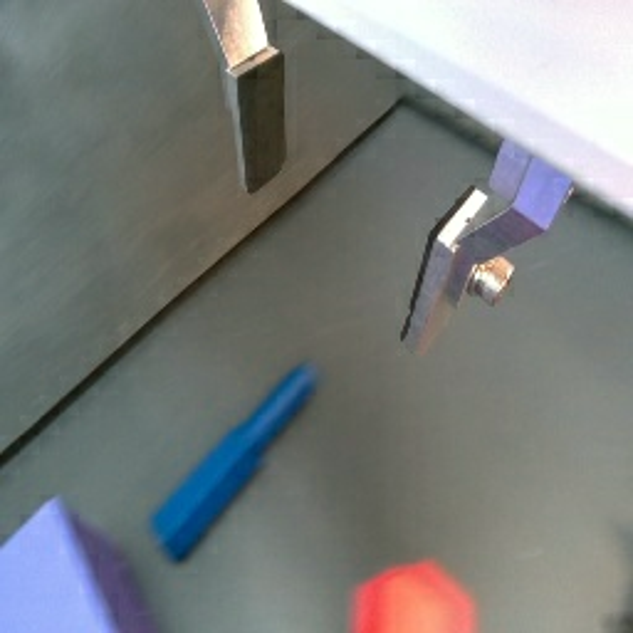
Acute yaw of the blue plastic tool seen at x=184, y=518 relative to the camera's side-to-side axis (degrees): 45
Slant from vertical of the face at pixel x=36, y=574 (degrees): 89
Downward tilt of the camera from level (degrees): 52
